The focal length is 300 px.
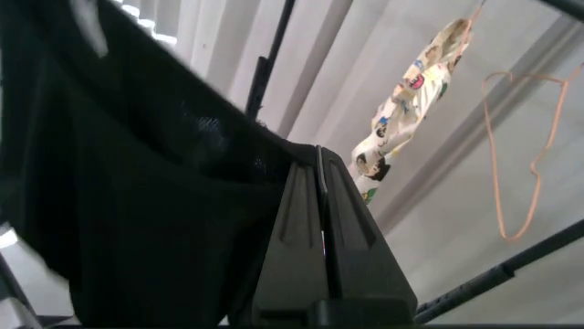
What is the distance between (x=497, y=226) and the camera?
84.4cm

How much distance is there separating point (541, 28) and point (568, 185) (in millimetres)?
378

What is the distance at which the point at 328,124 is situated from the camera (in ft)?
3.968

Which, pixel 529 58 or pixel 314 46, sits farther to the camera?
pixel 314 46

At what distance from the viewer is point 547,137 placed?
713mm

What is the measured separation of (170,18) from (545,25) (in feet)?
6.281

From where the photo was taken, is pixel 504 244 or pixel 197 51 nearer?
pixel 504 244

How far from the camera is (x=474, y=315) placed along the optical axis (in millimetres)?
960

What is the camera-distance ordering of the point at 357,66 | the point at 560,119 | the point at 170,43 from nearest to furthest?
the point at 560,119
the point at 357,66
the point at 170,43

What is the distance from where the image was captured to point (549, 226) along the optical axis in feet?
2.464

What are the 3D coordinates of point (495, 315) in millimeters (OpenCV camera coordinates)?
(648, 479, 912)

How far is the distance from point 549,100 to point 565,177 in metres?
0.192

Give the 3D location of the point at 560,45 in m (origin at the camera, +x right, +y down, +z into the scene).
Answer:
(0.613, -0.268, 0.654)

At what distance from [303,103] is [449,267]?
0.824 m

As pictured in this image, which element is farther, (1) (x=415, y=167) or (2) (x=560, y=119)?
(1) (x=415, y=167)

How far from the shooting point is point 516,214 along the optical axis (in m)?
0.802

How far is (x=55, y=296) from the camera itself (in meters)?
0.870

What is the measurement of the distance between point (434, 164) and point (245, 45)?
967mm

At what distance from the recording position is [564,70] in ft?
2.146

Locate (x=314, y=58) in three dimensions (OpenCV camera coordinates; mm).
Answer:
(97, -418, 1159)

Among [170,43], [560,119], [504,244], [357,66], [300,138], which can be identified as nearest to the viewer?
[560,119]

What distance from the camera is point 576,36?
632 mm

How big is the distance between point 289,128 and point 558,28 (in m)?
0.941
